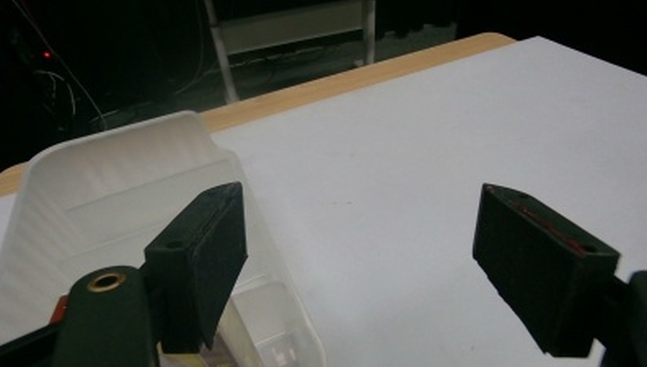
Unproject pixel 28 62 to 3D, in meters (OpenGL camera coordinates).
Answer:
(-1.008, 0.412, -1.211)

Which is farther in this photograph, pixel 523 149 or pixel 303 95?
pixel 303 95

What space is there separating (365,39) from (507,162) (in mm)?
1445

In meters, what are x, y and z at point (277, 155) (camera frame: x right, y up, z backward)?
(-0.049, 0.030, -0.386)

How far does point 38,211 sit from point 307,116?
0.932 ft

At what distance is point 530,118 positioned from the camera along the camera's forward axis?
409 millimetres

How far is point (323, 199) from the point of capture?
1.099 feet

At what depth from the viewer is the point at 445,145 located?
1.250 feet

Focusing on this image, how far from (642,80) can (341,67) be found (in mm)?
1484

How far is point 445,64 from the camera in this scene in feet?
1.702

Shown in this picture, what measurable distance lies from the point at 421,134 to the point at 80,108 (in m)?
1.515

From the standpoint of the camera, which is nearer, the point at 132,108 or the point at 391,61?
the point at 391,61

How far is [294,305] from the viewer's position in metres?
0.211

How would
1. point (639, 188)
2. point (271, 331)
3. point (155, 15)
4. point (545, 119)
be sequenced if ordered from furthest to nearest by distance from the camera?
1. point (155, 15)
2. point (545, 119)
3. point (639, 188)
4. point (271, 331)

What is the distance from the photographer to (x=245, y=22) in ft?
4.653

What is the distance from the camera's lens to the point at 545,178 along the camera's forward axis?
13.25 inches

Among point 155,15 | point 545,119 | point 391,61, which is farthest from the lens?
point 155,15

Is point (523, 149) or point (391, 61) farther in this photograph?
point (391, 61)

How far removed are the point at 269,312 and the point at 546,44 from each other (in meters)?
0.581

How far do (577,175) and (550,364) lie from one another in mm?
197

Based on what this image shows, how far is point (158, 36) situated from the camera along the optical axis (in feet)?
4.976

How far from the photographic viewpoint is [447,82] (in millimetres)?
481

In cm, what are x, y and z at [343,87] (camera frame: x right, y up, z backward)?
(2.9, 14.0, -51.6)
